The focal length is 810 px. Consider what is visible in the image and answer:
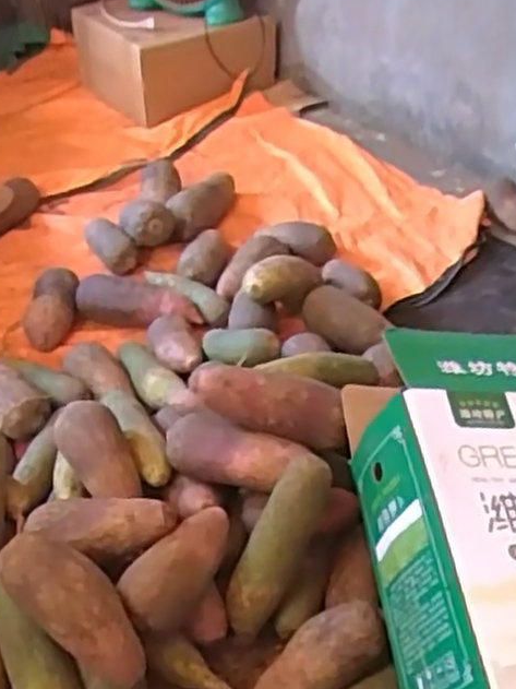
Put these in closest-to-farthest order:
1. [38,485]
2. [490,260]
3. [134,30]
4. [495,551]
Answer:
[495,551], [38,485], [490,260], [134,30]

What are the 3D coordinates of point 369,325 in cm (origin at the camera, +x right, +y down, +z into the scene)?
(15.2, -2.6, 114.7)

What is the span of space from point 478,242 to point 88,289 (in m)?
0.63

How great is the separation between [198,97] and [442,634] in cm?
126.4

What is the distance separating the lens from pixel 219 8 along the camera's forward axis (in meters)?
1.62

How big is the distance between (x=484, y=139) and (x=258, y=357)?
2.264 ft

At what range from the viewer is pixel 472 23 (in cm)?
137.6

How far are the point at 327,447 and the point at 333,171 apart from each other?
0.82 meters

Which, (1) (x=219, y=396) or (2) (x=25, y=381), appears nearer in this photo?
(1) (x=219, y=396)

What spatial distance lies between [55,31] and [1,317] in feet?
2.69

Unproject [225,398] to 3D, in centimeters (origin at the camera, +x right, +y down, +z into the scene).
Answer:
(-3.5, 5.5, 84.0)

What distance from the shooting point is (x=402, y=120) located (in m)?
1.59

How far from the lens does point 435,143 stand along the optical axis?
154.2cm

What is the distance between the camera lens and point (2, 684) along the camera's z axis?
2.480 ft

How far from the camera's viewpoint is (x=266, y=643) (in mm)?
832

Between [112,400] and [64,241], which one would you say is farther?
[64,241]

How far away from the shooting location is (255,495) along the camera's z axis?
86.8 cm

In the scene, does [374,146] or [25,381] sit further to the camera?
[374,146]

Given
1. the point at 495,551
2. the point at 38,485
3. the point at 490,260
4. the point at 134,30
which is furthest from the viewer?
the point at 134,30

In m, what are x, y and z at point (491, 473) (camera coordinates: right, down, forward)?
(0.189, 0.105, 0.687)

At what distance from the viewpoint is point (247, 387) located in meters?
0.84

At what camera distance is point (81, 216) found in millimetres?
1394

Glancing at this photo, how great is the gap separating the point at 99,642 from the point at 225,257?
27.13 inches
